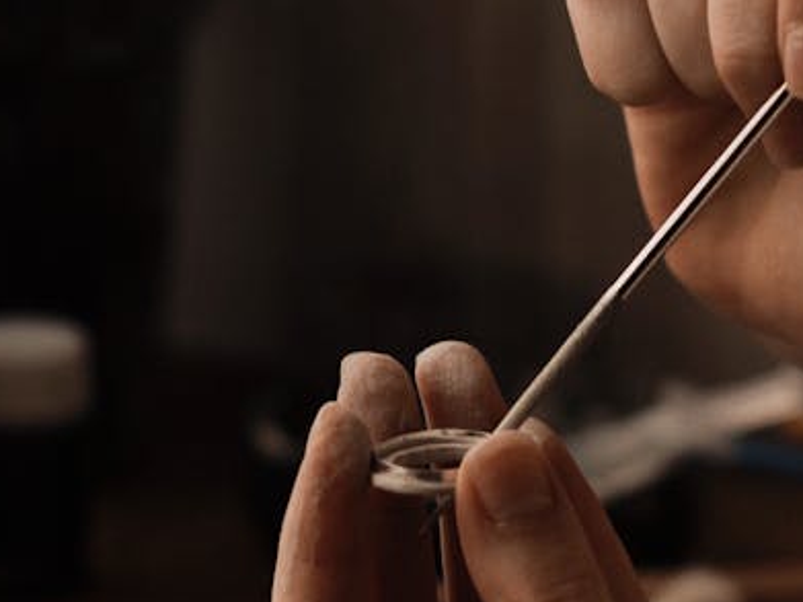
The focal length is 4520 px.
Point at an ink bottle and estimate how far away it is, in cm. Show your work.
Location: (17, 455)
Endpoints: (13, 315), (21, 600)
Apparent size = sqrt((21 - 13)^2 + (600 - 315)^2) = 285 px
True size: about 7.2 cm
Depth = focal length * true size / apparent size = 4520 * 7.2 / 285 = 114.2 cm
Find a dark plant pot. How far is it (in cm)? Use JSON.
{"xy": [33, 93], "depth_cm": 123.1}
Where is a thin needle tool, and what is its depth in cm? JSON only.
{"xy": [452, 444], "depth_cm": 81.5}
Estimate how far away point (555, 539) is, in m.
0.781
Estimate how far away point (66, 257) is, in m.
1.257
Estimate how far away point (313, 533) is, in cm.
79.8
